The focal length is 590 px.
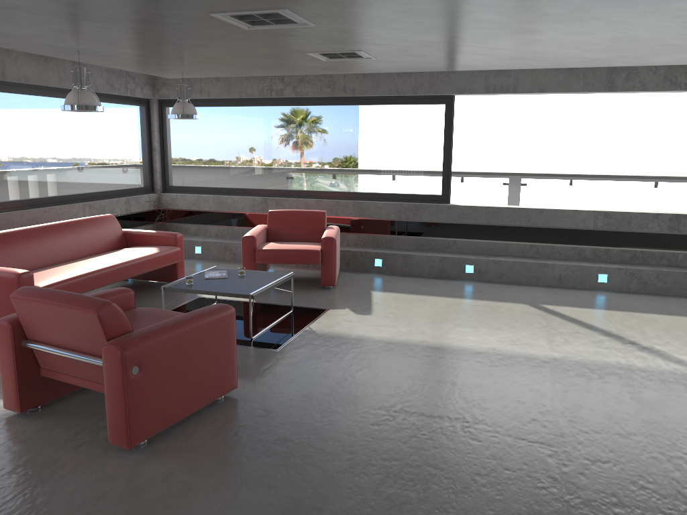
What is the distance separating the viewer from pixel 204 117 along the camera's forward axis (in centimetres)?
942

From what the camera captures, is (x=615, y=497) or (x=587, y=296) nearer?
(x=615, y=497)

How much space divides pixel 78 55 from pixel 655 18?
522 cm

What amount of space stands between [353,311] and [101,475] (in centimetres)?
357

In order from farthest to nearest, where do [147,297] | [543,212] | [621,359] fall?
[543,212] → [147,297] → [621,359]

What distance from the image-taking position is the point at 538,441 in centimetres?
366

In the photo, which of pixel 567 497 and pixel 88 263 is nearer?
pixel 567 497

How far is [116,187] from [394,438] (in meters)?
6.80

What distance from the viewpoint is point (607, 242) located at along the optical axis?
7782 mm

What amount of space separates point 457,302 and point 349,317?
1.43m

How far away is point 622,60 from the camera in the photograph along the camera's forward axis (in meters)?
5.95

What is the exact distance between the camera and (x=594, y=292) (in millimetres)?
7431

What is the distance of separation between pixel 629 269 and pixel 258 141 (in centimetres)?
555

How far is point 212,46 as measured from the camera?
17.6 feet

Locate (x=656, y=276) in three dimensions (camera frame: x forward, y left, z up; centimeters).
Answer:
(733, -385, -24)

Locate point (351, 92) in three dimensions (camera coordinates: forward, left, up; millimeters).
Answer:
(8447, -119, 2339)

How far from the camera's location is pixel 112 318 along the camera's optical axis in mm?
3456

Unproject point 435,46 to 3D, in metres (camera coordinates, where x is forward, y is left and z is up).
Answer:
(5.25, -0.81, 1.86)

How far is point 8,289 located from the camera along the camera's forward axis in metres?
5.17

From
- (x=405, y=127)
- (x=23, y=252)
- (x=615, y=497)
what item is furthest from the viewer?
(x=405, y=127)

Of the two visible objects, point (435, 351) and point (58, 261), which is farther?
point (58, 261)

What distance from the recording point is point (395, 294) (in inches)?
285

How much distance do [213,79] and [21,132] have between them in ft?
9.57
